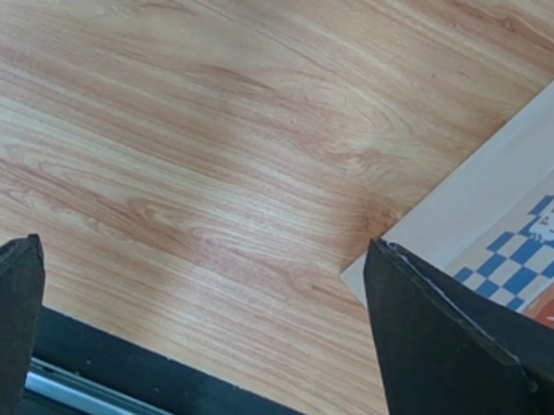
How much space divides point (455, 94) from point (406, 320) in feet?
1.010

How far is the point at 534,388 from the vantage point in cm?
7.6

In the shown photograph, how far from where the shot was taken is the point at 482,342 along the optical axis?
0.298 ft

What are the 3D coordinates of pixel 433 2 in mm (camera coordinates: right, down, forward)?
(88, -117, 395)

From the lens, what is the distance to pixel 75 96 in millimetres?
374

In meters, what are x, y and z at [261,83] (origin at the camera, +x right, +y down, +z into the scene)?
(-0.010, -0.070, 0.388)

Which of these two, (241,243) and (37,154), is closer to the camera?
(37,154)

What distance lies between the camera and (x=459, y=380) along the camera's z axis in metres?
0.098

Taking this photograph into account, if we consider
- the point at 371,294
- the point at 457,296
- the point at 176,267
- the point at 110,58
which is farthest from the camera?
the point at 176,267

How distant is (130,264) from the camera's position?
1.294ft

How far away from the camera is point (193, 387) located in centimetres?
41.8

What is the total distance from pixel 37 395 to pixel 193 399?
93 millimetres

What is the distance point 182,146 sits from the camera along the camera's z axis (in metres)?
0.388

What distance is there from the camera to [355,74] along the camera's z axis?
39.5 cm

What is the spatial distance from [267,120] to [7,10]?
0.517 ft

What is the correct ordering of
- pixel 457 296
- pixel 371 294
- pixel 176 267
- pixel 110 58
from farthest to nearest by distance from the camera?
pixel 176 267
pixel 110 58
pixel 371 294
pixel 457 296

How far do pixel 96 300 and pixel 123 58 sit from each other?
0.462ft

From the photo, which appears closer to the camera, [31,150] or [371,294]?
[371,294]

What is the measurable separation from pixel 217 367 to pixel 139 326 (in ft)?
0.174

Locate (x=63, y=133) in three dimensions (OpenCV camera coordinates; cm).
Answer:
(-12.1, -4.2, 37.6)

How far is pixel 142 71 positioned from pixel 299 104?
9.1cm

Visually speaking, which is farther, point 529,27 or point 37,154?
point 529,27

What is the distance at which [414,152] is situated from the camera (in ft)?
1.339
